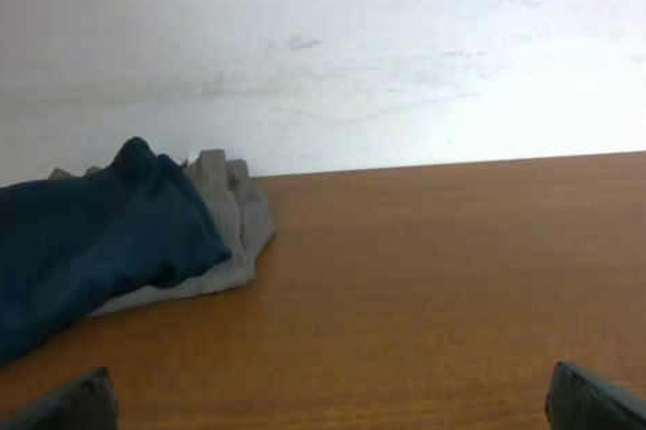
The lateral correction needed for the blue cloth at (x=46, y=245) is to the left.
In the gripper's forward direction, the gap from the tips to the blue cloth measures 283 millimeters.
